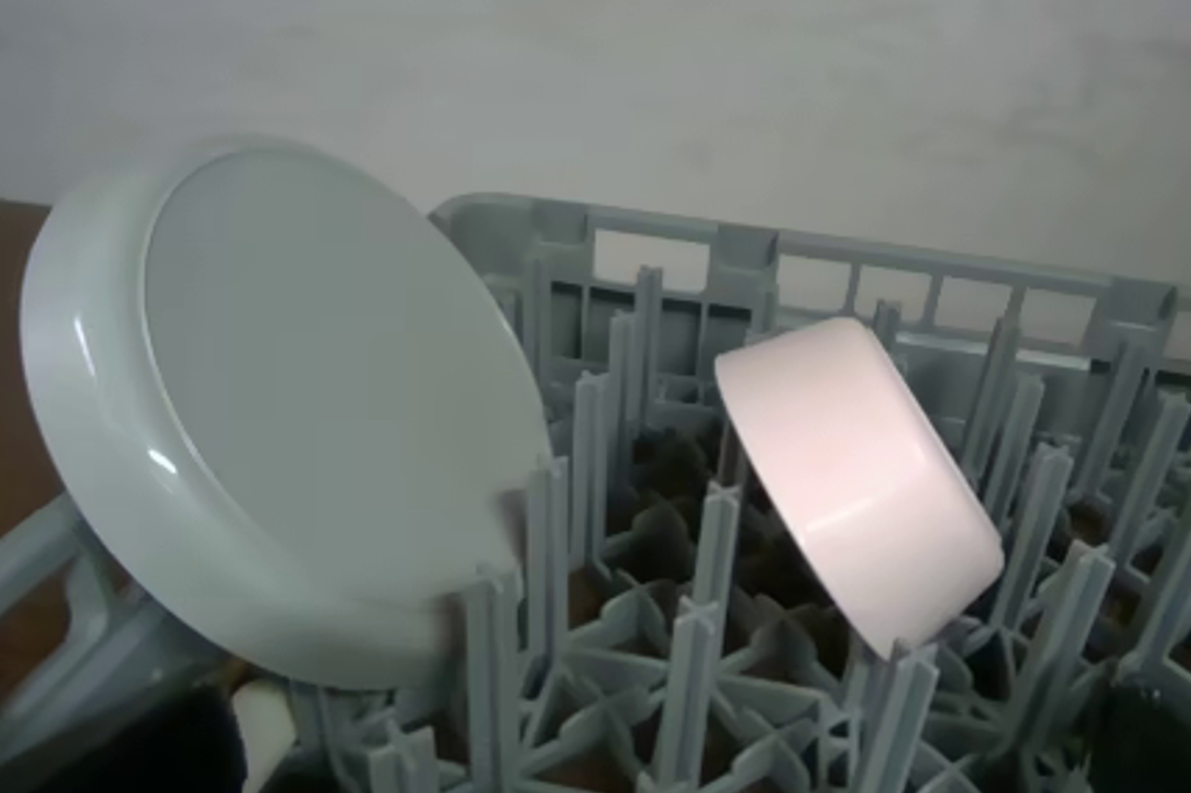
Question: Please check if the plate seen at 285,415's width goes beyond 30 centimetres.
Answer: No.

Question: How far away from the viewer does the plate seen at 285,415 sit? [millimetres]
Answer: 238

